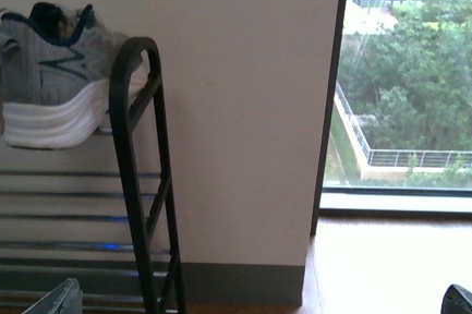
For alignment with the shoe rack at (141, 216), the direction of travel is left.
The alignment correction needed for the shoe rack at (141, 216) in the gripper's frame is 99 mm to the left and 176 mm down.
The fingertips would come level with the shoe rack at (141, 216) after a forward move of 310 mm.
